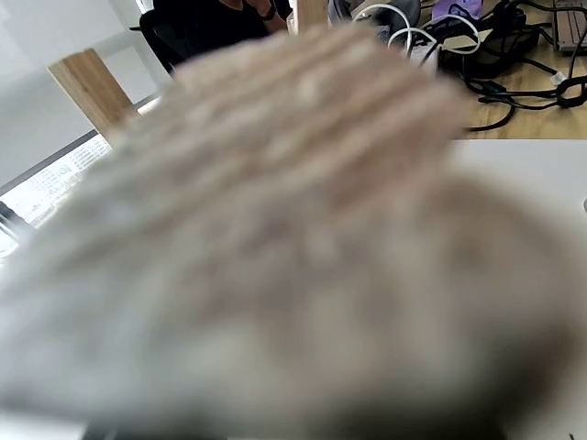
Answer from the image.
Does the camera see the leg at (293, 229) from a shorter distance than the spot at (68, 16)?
Yep
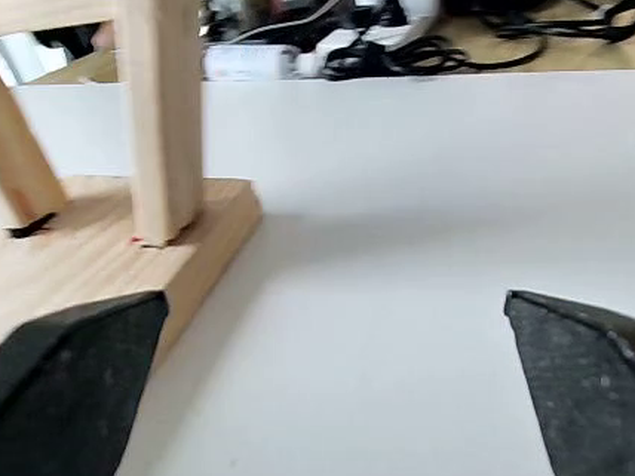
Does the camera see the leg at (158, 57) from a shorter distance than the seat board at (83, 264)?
Yep
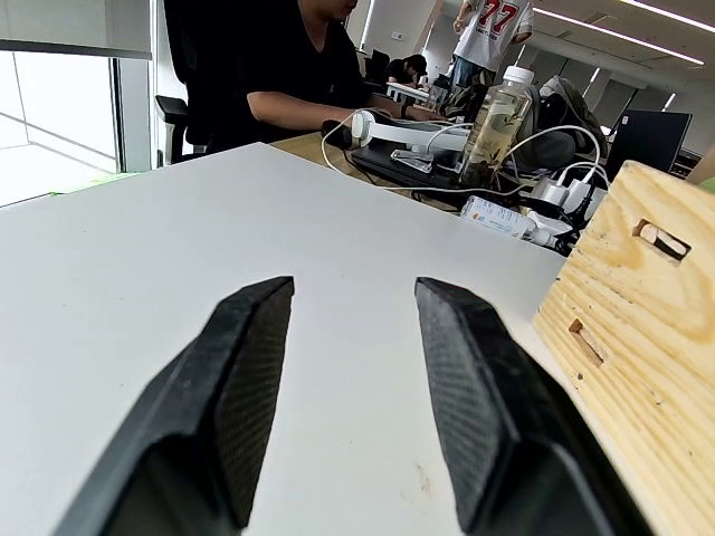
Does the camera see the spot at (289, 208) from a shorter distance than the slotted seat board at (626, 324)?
Nope
